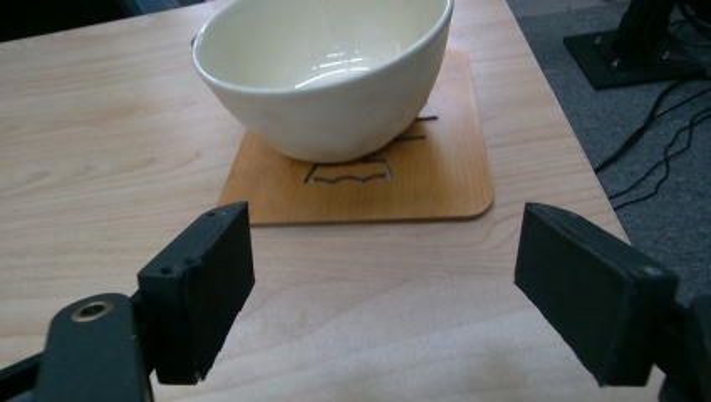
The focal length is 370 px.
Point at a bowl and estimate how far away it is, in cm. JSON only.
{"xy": [324, 71], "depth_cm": 23.1}
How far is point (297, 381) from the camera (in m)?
0.136
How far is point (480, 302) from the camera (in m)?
0.141
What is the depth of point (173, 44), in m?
0.345
